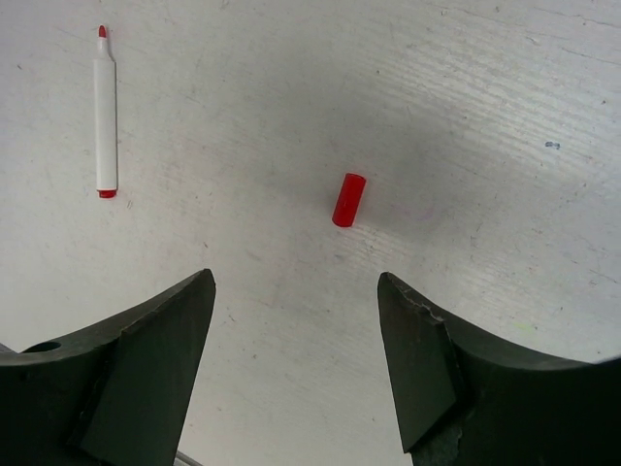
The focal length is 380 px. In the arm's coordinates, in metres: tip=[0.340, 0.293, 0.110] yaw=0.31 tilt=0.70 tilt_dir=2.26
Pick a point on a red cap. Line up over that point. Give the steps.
Red cap: at (352, 188)
Going straight down, the gripper lands at: (346, 231)
Gap right in the picture: about 0.004 m
Gap up in the picture: about 0.027 m
Picture right, in the arm's axes = (cos(yaw), sin(yaw)) = (cos(0.31), sin(0.31)) = (0.952, 0.305)
Picture up, in the arm's axes = (-sin(yaw), cos(yaw)) = (-0.305, 0.952)
Move = gap right * picture right + gap up * picture up = 0.004 * (0.952, 0.305) + 0.027 * (-0.305, 0.952) = (-0.004, 0.027) m
Target = tip + move = (0.340, 0.293) + (-0.004, 0.027) = (0.336, 0.320) m
Distance to move = sqrt((-0.004)^2 + 0.027^2) = 0.027 m
Lined up before moving (within 0.02 m)? 0.027 >= 0.02, so no
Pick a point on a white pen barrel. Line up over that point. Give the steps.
White pen barrel: at (104, 67)
Going straight down, the gripper lands at: (346, 231)
Gap right in the picture: about -0.164 m
Gap up in the picture: about 0.101 m
Picture right, in the arm's axes = (cos(yaw), sin(yaw)) = (cos(0.31), sin(0.31)) = (0.952, 0.305)
Picture up, in the arm's axes = (-sin(yaw), cos(yaw)) = (-0.305, 0.952)
Move = gap right * picture right + gap up * picture up = -0.164 * (0.952, 0.305) + 0.101 * (-0.305, 0.952) = (-0.187, 0.046) m
Target = tip + move = (0.340, 0.293) + (-0.187, 0.046) = (0.153, 0.339) m
Distance to move = sqrt((-0.187)^2 + 0.046^2) = 0.193 m
Lined up before moving (within 0.02 m)? 0.193 >= 0.02, so no
